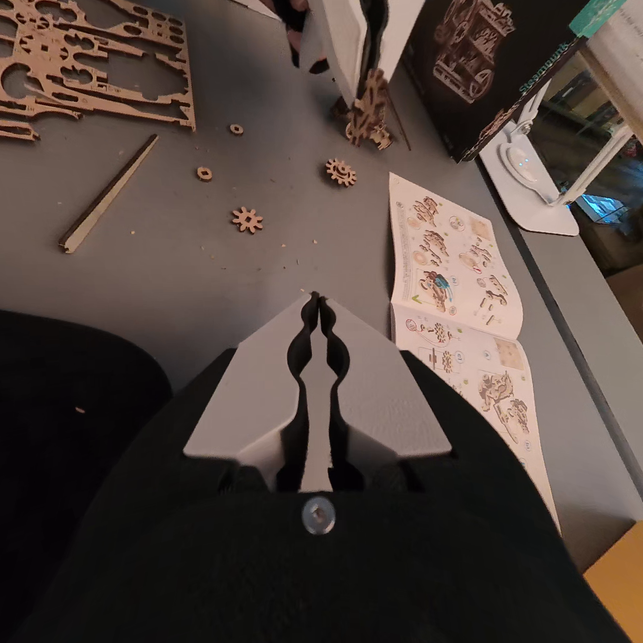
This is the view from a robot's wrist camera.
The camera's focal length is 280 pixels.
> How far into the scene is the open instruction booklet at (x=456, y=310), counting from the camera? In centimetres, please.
Somewhere near 24.1 cm.
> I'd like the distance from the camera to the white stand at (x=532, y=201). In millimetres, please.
Around 386 mm.
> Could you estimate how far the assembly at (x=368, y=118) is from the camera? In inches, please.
Depth: 4.8 in.
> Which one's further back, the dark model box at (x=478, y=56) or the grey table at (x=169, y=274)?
the dark model box
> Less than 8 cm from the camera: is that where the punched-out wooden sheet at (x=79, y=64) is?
No.
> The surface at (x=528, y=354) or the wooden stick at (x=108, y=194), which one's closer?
Pretty sure it's the wooden stick at (x=108, y=194).
